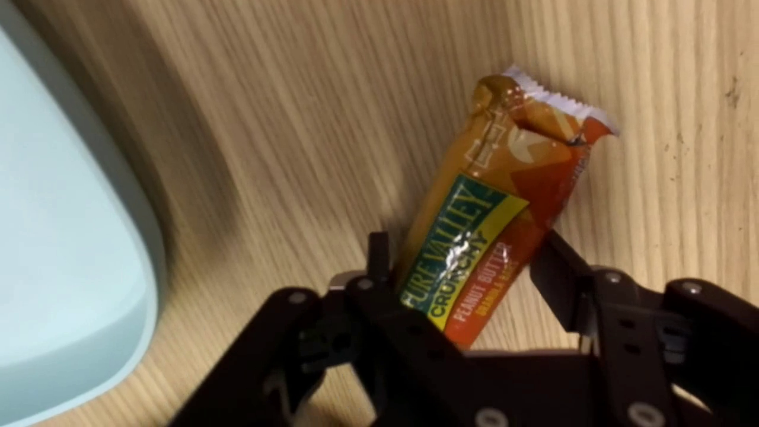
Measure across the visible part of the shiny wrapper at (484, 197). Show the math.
True size ~ 4.2 cm
Endpoints: (440, 167), (544, 238)
Size in pixels = sqrt((544 - 440)**2 + (238 - 167)**2) = 126 px
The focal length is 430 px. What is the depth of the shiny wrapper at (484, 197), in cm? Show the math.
Distance = focal length * true size / size in pixels = 430 * 4.2 / 126 = 14.3 cm
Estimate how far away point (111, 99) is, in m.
0.153
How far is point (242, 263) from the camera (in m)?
0.177
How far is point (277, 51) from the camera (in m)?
0.146
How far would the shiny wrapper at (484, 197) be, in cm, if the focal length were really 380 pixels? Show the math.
Distance = focal length * true size / size in pixels = 380 * 4.2 / 126 = 12.7 cm
